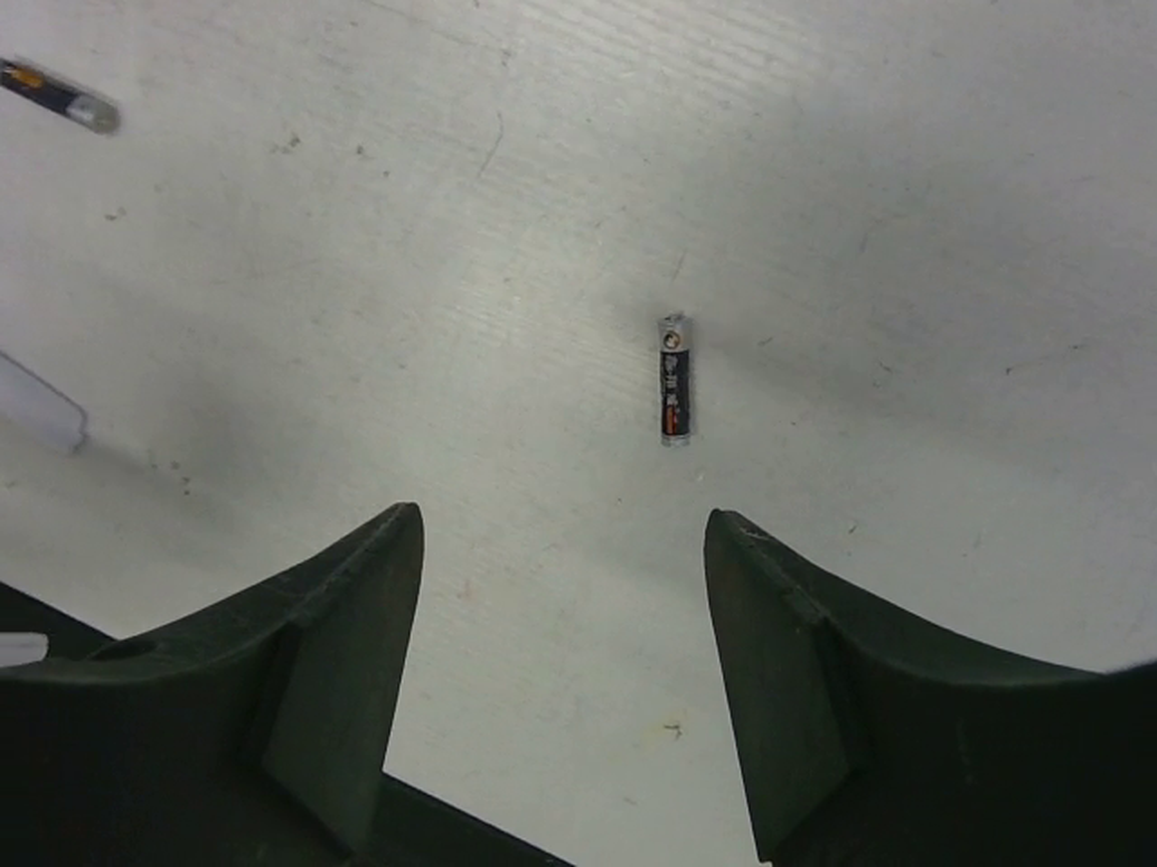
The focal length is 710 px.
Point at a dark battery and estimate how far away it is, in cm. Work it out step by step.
Location: (673, 326)
Edge pixels: (674, 315), (676, 445)
Apparent size = √((676 − 674)² + (445 − 315)²) = 130 px
True size ≈ 4.2 cm
Depth = focal length × true size / apparent size = 710 × 4.2 / 130 = 22.9 cm
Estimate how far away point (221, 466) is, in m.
0.293
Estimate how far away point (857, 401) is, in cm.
22.2
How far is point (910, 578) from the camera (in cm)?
24.1
